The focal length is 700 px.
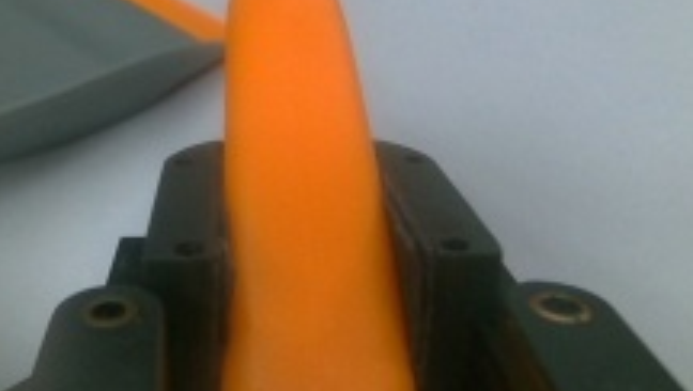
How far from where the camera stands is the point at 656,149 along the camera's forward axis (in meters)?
0.191

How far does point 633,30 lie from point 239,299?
182 millimetres

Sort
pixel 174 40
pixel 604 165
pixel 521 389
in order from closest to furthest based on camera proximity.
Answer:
pixel 521 389
pixel 604 165
pixel 174 40

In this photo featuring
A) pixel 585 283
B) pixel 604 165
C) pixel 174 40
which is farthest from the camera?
pixel 174 40

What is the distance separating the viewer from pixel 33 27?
0.241 metres

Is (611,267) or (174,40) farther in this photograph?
(174,40)

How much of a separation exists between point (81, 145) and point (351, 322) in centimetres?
14.9

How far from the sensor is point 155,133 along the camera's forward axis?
206 millimetres

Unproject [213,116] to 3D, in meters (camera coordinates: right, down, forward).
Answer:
(-0.041, -0.024, 0.209)

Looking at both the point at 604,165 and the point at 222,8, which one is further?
the point at 222,8

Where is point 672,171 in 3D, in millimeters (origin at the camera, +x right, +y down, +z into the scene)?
(79, -6, 186)

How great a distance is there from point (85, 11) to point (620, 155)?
18.3cm

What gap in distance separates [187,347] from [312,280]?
17mm

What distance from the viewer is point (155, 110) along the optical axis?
0.696 ft

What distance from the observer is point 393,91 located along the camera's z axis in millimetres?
212

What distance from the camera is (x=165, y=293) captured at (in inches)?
2.98

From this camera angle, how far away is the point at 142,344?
0.211 ft

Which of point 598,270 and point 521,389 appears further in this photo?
point 598,270

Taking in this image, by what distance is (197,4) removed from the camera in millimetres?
248

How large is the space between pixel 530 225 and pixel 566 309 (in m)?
0.104

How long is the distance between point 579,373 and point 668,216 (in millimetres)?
125

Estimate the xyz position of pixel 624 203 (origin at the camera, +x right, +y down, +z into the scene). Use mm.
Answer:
(65, 2, 181)

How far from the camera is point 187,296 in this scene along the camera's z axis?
0.076 metres
